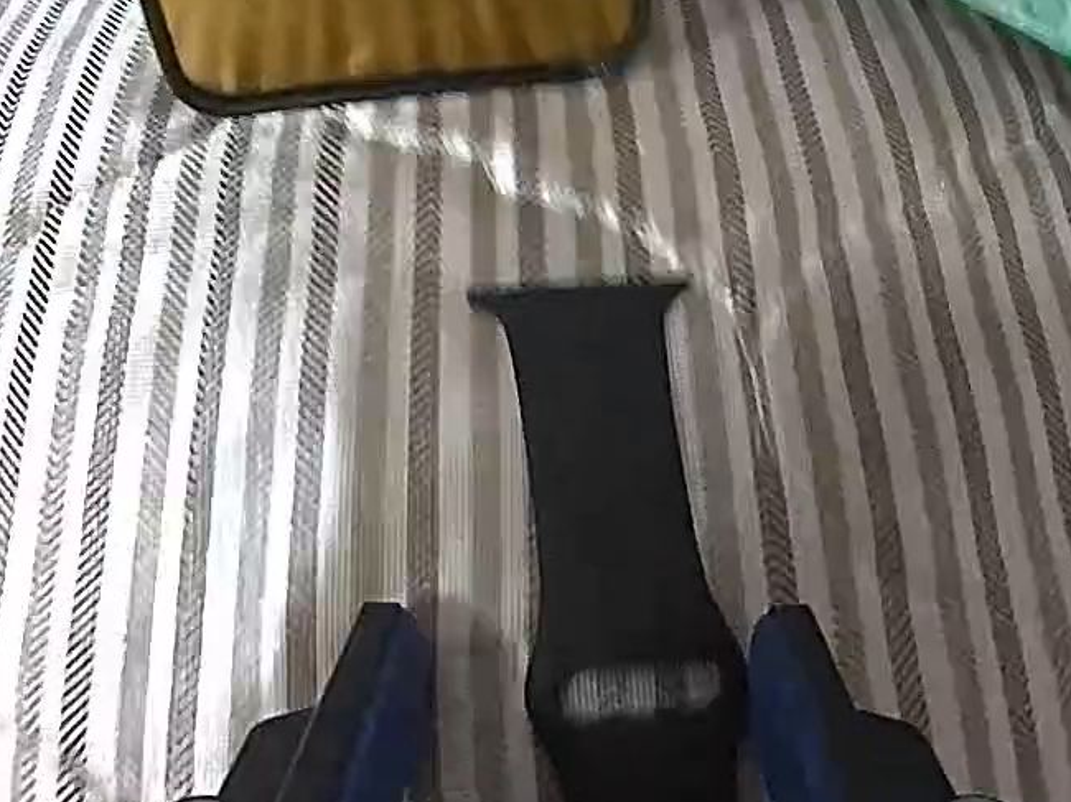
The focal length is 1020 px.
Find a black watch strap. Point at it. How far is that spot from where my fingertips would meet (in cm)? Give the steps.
Where the fingertips would meet: pixel (584, 639), depth ≈ 13.1 cm
Black watch strap: pixel (633, 656), depth ≈ 12.3 cm
Ahead = object depth - fingertip depth = 12.3 - 13.1 = -0.8 cm
Right of the fingertips ≈ 0.6 cm
Down from the fingertips ≈ 0.0 cm
Distance = sqrt(ahead^2 + right^2 + down^2) = sqrt((-0.8)^2 + 0.6^2 + 0.0^2) = 1.0 cm
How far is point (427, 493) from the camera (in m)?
0.135
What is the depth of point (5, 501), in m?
0.130
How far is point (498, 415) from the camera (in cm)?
14.1
